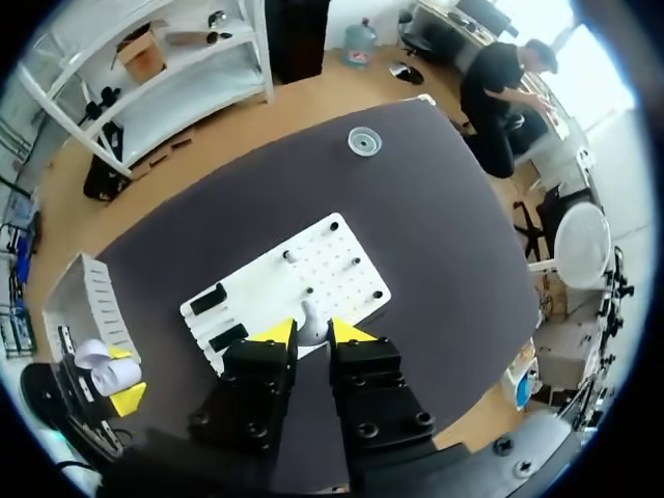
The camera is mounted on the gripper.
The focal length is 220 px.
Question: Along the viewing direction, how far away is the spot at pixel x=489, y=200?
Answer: Somewhere near 376 millimetres.

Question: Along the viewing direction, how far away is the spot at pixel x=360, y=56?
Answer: Somewhere near 1256 millimetres.

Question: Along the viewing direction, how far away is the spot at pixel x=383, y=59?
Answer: Somewhere near 1459 millimetres.

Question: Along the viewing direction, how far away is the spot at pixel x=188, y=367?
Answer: Somewhere near 274 millimetres.

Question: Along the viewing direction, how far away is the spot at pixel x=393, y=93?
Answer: Somewhere near 1357 millimetres.

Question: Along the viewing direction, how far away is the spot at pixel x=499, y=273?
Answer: Somewhere near 344 millimetres.

